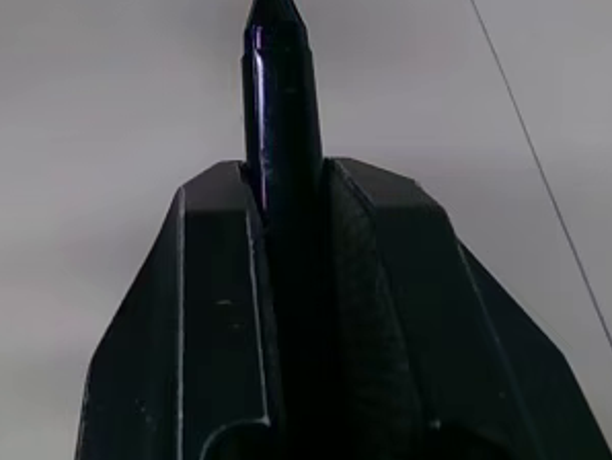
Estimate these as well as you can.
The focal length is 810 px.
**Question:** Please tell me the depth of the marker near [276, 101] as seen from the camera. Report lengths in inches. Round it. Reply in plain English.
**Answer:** In camera coordinates, the marker near [276, 101] has a depth of 4in.

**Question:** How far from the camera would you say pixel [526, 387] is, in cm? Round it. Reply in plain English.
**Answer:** Relative to the camera, pixel [526, 387] sits at a depth of 7cm.

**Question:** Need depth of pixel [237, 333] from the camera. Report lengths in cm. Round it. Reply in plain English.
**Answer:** The estimated depth of pixel [237, 333] from the camera is 6cm.

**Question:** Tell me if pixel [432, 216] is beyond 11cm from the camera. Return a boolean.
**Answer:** False

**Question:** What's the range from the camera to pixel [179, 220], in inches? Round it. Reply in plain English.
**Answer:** The distance from the camera to pixel [179, 220] is 3in.

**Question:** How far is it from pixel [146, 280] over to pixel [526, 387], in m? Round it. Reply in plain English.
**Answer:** From pixel [146, 280] to pixel [526, 387] it is 0.03m.

